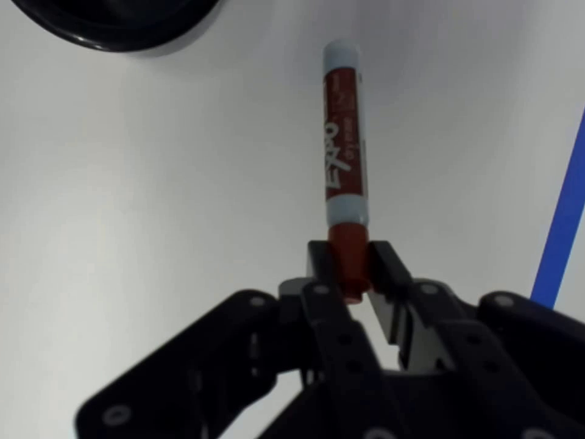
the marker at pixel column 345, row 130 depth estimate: 7 in
